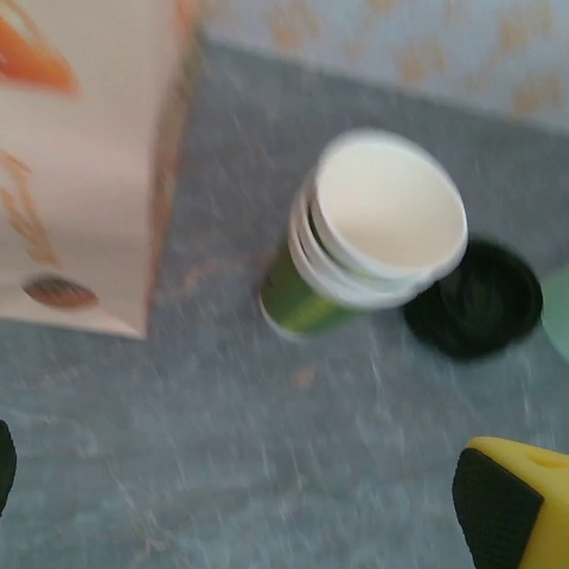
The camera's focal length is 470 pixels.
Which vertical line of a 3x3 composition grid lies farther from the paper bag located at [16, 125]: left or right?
right
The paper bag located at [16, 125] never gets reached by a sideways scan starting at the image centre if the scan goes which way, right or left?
right
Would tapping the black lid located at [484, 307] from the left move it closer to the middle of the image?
no
